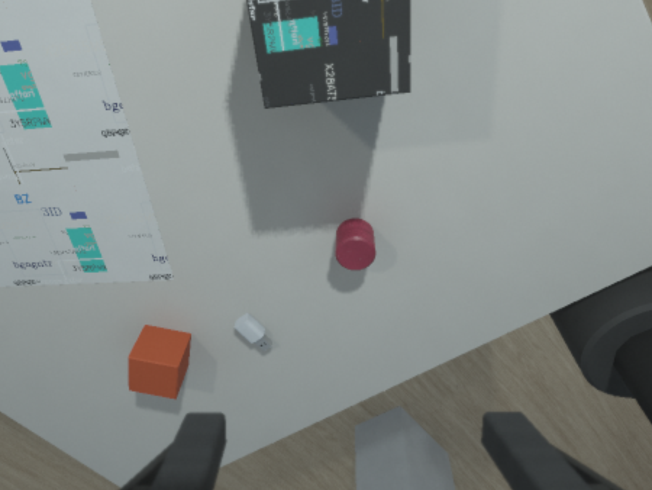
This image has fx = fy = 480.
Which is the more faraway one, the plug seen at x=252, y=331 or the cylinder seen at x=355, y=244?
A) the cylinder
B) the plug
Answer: B
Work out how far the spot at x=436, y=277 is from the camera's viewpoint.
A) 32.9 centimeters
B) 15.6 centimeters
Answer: A
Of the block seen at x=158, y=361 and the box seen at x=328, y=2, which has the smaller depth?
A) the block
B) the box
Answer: B
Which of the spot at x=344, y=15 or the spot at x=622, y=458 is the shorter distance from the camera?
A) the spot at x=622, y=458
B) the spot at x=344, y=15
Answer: B
